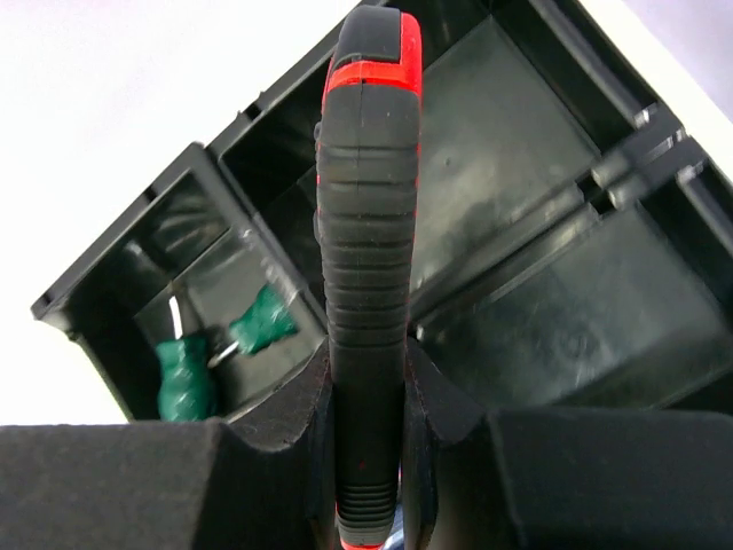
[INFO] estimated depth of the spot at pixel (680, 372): 9 inches.
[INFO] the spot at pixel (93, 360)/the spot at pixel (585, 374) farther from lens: The spot at pixel (93, 360).
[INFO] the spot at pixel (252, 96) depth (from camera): 11 inches.
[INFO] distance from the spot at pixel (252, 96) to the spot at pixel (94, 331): 7 inches.
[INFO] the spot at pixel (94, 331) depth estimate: 11 inches.
